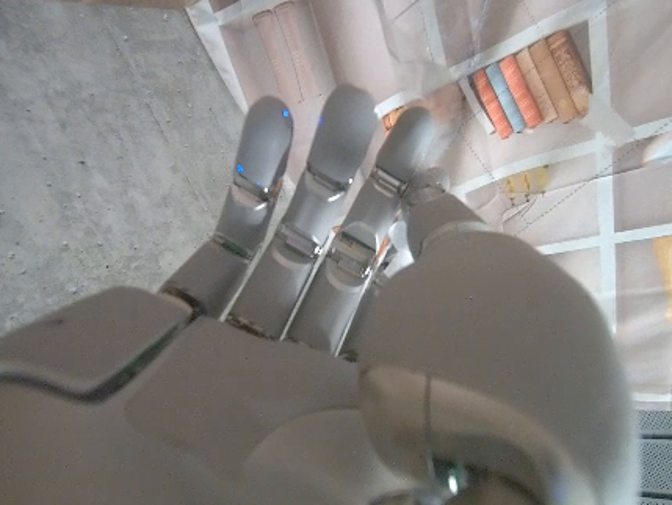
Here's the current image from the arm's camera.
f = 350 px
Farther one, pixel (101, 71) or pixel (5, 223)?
Pixel (101, 71)
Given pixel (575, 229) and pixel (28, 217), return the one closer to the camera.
Pixel (28, 217)
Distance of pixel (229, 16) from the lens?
57.9 cm
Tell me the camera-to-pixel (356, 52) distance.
53.8 cm
